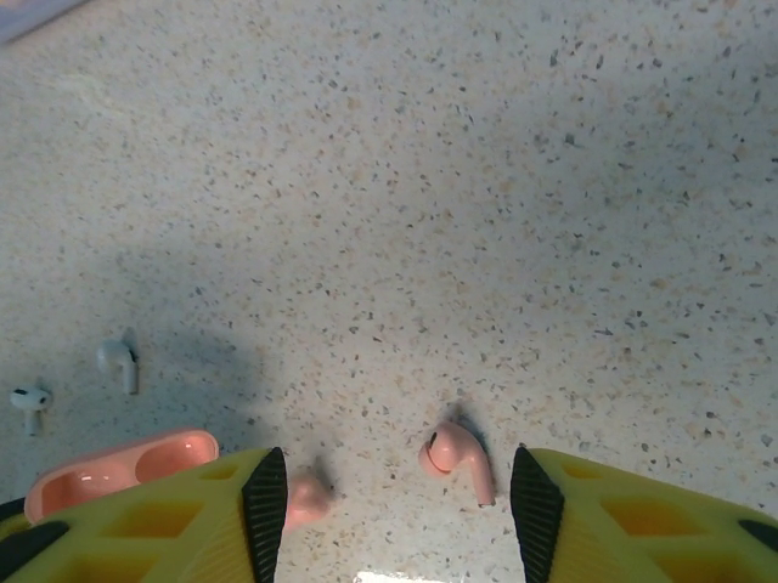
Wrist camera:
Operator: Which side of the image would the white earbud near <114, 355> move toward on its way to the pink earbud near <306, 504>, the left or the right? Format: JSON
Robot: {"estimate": "right"}
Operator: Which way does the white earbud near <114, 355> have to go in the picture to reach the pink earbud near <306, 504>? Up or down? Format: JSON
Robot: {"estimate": "down"}
